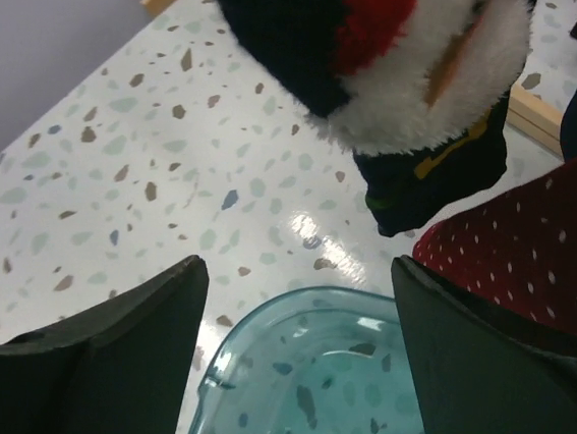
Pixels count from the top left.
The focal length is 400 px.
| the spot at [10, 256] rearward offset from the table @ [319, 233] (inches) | 2.5 |
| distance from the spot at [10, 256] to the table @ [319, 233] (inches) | 12.4 |
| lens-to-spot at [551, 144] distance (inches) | 12.5 |
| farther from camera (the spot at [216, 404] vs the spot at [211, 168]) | spot at [211, 168] |
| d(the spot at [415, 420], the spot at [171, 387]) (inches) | 9.1 |
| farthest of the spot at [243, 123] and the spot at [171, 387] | spot at [243, 123] |
